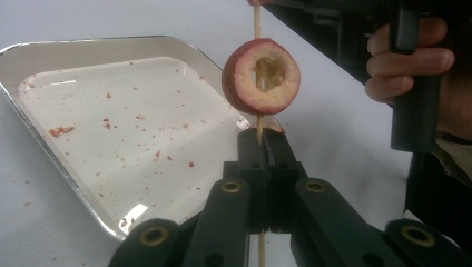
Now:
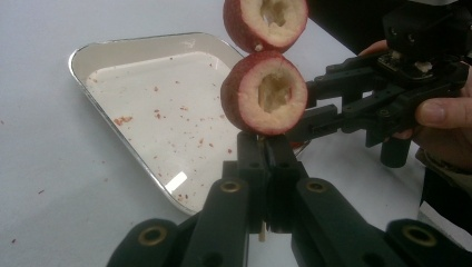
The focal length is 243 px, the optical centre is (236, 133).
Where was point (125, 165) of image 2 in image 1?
[57, 184]
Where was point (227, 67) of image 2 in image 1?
[196, 72]
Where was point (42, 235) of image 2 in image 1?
out of view
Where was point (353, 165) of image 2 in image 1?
[332, 176]
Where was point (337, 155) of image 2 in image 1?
[316, 166]
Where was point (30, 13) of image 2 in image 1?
out of view
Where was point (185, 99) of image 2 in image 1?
[143, 107]
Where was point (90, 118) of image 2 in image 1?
[19, 129]
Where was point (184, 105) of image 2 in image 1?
[141, 113]
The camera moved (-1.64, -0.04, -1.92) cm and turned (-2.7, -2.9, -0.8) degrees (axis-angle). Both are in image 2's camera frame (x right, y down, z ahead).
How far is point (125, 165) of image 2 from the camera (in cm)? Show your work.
Same point in image 1: (57, 184)
Lens distortion: small
Corrected for the turn = (57, 184) rotated by (2.7, 2.9, 0.8) degrees = (76, 168)
Shift in x = 76 - 125 = -49 px
Pixels from centre = 76 - 236 = -160 px
Depth = (focal length * move right - pixels from centre * move ahead) / shift = (243 * (-1.64) - (-160) * (-1.92)) / (-49) = (-398.52 - 307.2) / (-49) = -705.72 / (-49) = 14.4 cm
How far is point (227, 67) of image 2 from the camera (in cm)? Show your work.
Same point in image 1: (196, 72)
Lens distortion: small
Corrected for the turn = (196, 72) rotated by (2.7, 2.9, 0.8) degrees = (209, 60)
Shift in x = 209 - 227 = -18 px
Pixels from centre = 209 - 236 = -27 px
Depth = (focal length * move right - pixels from centre * move ahead) / shift = (243 * (-1.64) - (-27) * (-1.92)) / (-18) = (-398.52 - 51.84) / (-18) = -450.36 / (-18) = 25.0 cm
